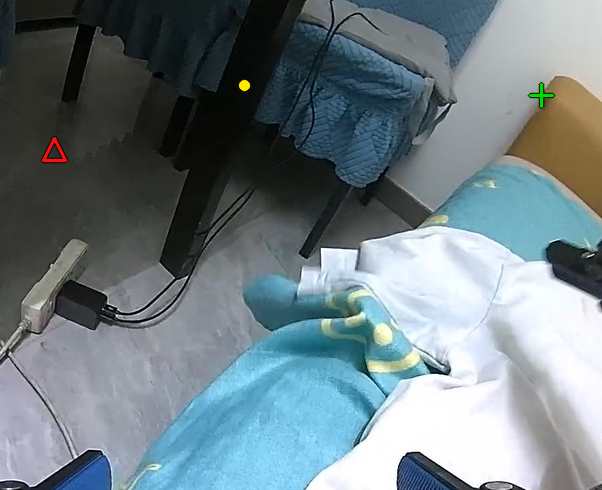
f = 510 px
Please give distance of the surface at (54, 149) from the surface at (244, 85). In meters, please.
Around 0.517 metres
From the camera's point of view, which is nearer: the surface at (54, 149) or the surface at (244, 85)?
The surface at (244, 85)
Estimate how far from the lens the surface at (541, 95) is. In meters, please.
Around 1.031 metres
